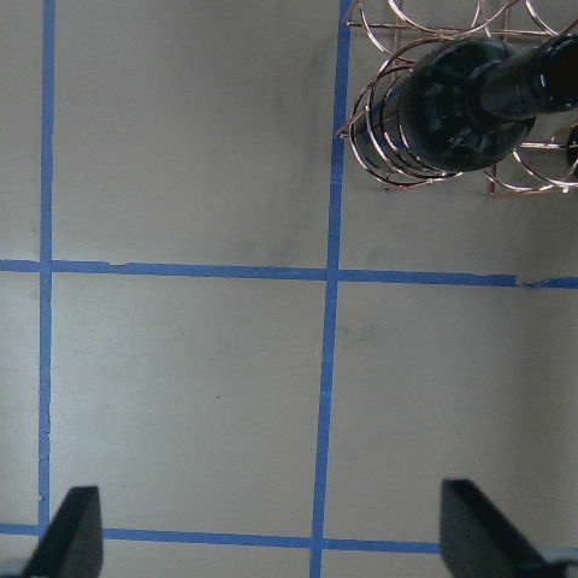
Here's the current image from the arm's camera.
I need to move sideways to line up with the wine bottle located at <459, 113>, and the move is 11 cm right.
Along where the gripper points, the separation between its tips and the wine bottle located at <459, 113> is 13 cm.
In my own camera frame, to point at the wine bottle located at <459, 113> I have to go up.
